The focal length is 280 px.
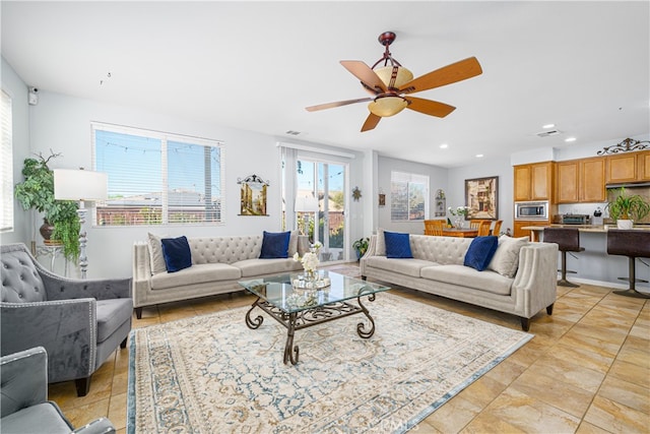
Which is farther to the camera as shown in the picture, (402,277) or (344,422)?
(402,277)

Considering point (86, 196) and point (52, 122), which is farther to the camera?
point (52, 122)

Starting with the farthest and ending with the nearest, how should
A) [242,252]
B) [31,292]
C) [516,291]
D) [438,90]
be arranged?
[242,252] > [438,90] > [516,291] > [31,292]

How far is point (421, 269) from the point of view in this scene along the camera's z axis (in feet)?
12.4

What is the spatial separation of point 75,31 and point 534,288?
15.8ft

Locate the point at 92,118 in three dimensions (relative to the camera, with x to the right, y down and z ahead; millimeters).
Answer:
(-3228, -1370, 3961)

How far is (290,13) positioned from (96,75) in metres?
2.52

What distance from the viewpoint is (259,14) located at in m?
2.23

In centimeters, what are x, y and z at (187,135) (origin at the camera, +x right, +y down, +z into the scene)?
(-227, -134, 470)

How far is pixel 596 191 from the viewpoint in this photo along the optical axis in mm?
6051

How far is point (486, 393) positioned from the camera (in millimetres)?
1824

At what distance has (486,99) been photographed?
3.84 metres

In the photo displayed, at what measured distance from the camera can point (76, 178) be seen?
2961 mm

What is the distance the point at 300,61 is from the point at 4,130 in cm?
319

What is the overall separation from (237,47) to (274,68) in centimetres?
47

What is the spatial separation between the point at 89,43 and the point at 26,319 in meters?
2.39

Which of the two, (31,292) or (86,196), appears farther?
(86,196)

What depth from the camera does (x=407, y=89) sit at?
7.97 ft

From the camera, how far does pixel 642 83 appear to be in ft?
11.0

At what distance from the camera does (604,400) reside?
5.78ft

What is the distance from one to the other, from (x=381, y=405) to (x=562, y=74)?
12.6 feet

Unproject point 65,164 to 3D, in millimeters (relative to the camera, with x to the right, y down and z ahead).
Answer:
(-3447, -702, 3783)

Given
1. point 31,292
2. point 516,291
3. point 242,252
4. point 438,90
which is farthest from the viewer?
point 242,252
